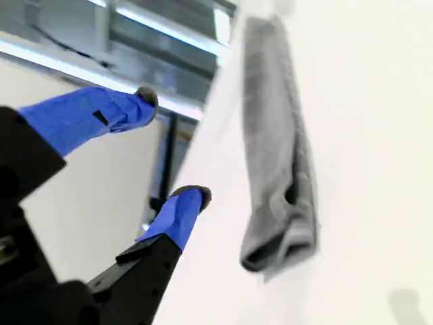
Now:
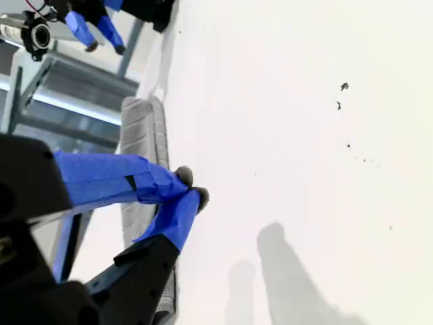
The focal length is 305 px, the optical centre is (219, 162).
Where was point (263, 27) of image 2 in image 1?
out of view
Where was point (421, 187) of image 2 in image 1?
out of view
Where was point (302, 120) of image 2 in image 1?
out of view
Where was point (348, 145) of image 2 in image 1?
out of view
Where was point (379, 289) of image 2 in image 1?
out of view
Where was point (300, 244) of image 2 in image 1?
out of view
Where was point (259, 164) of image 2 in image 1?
out of view
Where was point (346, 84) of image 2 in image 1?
out of view
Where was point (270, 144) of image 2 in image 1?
out of view
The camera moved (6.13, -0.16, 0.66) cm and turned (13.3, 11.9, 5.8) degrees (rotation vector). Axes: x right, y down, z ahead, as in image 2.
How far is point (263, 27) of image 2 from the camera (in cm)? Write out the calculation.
Same point in image 1: out of view, so can't triangulate
Estimated depth: about 21.4 cm
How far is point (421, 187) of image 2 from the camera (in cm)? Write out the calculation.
Same point in image 1: out of view, so can't triangulate
Estimated depth: about 9.4 cm
